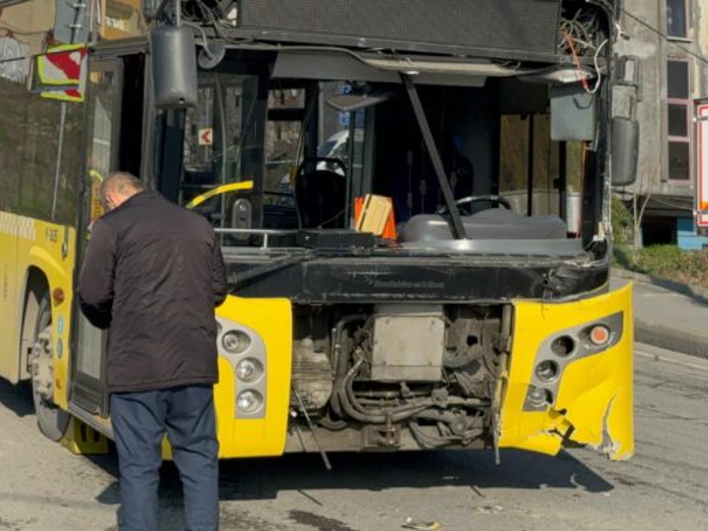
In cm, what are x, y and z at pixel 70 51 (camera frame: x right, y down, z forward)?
(-175, -132, 861)

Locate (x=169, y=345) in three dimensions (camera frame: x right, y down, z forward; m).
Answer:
(-0.74, 0.32, 5.63)

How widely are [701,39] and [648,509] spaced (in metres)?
32.1

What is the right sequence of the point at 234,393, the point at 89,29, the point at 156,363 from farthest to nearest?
1. the point at 89,29
2. the point at 234,393
3. the point at 156,363

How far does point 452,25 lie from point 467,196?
112 cm

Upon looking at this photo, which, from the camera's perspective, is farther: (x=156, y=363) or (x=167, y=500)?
(x=167, y=500)

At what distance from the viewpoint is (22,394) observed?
11.1 m

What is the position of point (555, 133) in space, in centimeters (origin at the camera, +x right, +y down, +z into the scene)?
(116, -76, 804)

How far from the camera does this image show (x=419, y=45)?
291 inches

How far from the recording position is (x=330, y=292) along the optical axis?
704 centimetres

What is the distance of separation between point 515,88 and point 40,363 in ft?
11.5

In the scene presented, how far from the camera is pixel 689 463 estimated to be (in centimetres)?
905

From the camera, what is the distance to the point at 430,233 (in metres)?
7.55

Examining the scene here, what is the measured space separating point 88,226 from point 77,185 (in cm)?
35

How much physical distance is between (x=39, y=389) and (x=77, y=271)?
129 centimetres

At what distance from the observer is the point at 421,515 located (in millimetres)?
7428

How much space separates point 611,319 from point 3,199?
464cm

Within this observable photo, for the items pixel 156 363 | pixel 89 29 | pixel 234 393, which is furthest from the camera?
pixel 89 29

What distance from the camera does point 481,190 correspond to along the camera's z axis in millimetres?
8272

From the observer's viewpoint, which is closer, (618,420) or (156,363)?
(156,363)

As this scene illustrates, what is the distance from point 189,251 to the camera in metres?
5.73

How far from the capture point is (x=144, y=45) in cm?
737

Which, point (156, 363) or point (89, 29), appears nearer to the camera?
point (156, 363)
